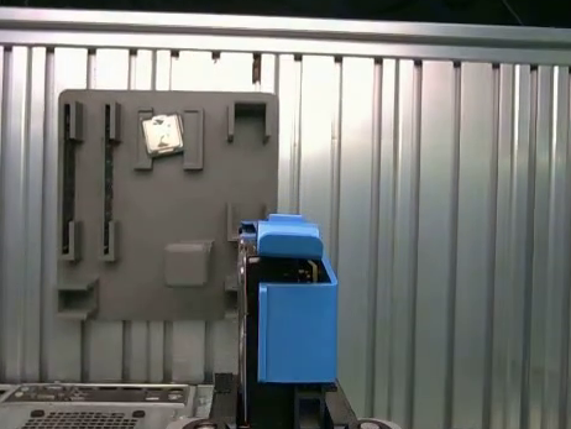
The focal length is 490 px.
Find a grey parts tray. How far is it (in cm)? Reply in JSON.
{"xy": [148, 220], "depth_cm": 46.5}
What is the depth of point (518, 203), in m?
0.488
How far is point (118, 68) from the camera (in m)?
0.472
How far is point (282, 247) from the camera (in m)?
0.130
